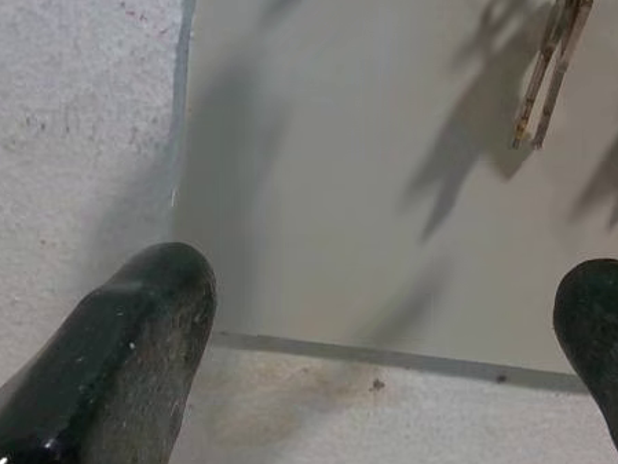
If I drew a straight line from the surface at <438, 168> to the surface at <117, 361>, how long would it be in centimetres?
Roughly 15.3 cm.
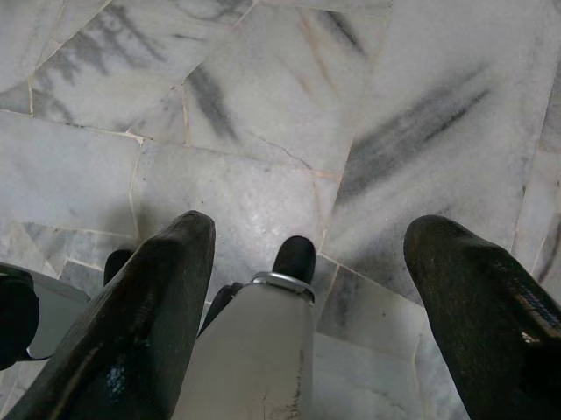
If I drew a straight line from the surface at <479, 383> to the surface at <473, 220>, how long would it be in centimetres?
Roughly 64.4 cm.
